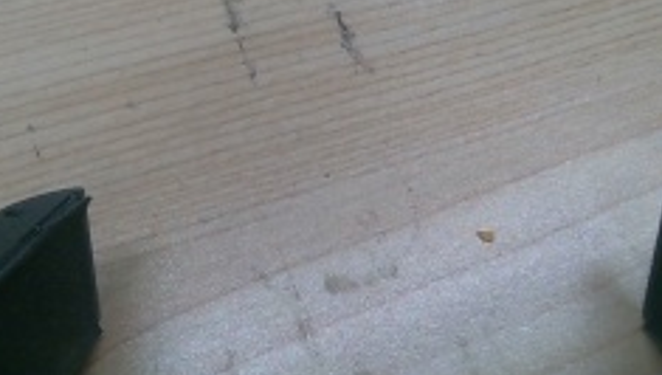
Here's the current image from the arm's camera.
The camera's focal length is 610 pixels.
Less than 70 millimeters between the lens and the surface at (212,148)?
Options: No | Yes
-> No
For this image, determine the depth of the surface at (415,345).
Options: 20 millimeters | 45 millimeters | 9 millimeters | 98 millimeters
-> 98 millimeters
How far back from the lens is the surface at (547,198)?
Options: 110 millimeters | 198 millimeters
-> 110 millimeters
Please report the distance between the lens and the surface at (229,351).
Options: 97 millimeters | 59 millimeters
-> 97 millimeters
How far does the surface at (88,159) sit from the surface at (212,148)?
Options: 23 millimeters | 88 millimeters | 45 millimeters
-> 23 millimeters
